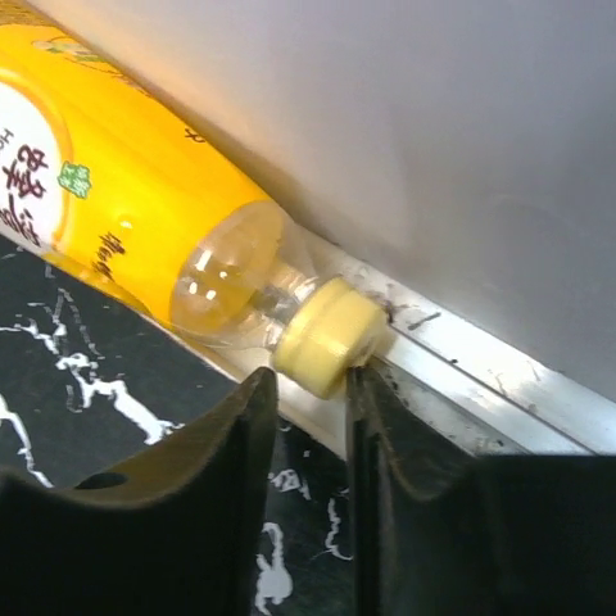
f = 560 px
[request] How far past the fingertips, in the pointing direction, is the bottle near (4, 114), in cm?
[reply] Approximately 5.5 cm.
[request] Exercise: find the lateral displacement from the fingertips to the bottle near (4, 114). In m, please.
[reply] 0.081 m to the left, approximately.
